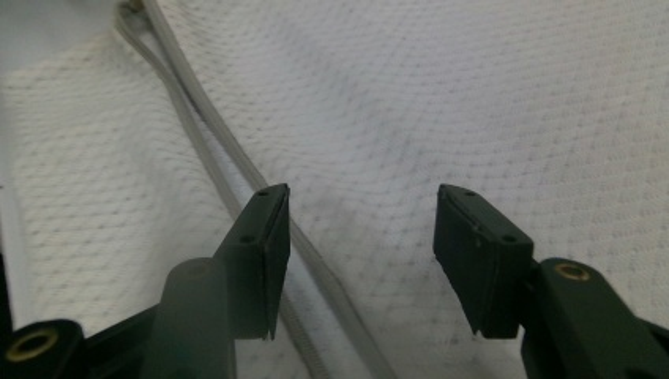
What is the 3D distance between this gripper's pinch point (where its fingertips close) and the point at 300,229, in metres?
0.027

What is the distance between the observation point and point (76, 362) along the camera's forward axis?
0.167ft

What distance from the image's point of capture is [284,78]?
0.163 metres

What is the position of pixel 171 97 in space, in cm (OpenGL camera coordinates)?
(-7.8, 4.4, -16.4)

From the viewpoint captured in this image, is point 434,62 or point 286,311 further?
point 434,62

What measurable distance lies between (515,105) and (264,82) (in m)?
0.111

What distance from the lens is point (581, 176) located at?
12.2 centimetres

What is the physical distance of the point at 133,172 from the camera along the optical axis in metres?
0.145

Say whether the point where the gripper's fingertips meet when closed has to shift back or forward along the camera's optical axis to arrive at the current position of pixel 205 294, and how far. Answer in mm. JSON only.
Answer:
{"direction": "back", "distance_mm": 52}

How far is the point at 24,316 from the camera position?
124 mm

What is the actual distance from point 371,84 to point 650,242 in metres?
0.115

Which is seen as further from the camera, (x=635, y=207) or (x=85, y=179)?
(x=85, y=179)

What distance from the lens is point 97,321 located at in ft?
0.375

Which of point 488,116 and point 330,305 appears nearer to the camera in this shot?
point 330,305

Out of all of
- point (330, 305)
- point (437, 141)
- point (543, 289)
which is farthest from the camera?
point (437, 141)

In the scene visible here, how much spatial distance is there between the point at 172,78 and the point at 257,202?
0.117 meters

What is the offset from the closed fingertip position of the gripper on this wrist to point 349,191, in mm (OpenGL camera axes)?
(-3, 5, -18)

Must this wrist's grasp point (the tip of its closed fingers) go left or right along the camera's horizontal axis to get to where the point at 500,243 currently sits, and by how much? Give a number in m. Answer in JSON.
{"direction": "right", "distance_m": 0.024}

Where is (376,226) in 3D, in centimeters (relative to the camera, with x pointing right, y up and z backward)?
(1.5, -1.3, -12.3)

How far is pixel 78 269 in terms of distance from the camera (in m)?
0.129

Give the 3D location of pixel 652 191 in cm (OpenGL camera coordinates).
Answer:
(10.8, -0.1, -11.6)

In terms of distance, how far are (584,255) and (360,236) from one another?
0.072 metres

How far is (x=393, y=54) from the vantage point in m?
0.161

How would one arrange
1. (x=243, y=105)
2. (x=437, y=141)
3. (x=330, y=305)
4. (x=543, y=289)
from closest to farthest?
(x=543, y=289) < (x=330, y=305) < (x=437, y=141) < (x=243, y=105)

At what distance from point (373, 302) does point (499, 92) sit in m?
0.101

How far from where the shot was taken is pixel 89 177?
148 mm

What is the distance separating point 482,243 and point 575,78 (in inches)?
4.46
